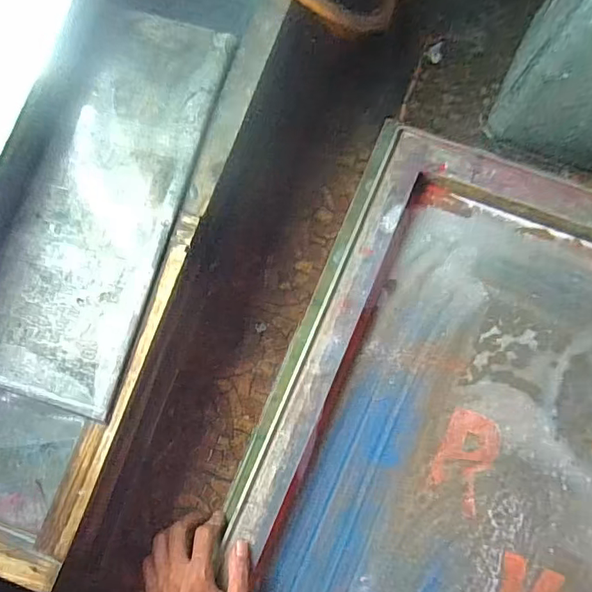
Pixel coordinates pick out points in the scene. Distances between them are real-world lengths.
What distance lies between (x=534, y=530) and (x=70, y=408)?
469mm

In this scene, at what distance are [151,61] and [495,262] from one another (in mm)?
409

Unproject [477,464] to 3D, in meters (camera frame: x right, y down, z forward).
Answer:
(0.183, 0.176, 0.533)

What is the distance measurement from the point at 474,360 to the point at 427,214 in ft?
0.56

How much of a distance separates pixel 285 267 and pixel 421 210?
160 millimetres

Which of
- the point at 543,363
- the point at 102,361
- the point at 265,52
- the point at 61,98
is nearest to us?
the point at 102,361

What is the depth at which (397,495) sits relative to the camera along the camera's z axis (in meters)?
0.52

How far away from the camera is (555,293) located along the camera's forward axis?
23.44 inches

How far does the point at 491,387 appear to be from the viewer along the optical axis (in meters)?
0.56

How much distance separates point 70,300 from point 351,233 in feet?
1.01

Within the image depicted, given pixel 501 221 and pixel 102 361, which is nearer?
pixel 102 361

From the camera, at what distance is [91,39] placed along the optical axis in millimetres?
486

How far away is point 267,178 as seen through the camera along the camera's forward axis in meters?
0.63

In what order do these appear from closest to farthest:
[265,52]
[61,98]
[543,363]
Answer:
[61,98] < [265,52] < [543,363]

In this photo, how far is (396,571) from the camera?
0.49m

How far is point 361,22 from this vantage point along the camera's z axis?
0.59m

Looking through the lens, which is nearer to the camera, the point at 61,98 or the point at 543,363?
the point at 61,98

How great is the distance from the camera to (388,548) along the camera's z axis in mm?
501

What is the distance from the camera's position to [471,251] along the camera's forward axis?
23.57 inches

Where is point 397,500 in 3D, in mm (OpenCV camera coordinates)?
(102, 213, 515)

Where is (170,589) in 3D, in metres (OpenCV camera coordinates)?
(-0.116, 0.275, 0.420)

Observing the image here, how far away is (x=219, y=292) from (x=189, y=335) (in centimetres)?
5.9

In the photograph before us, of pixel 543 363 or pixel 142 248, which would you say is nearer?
pixel 142 248
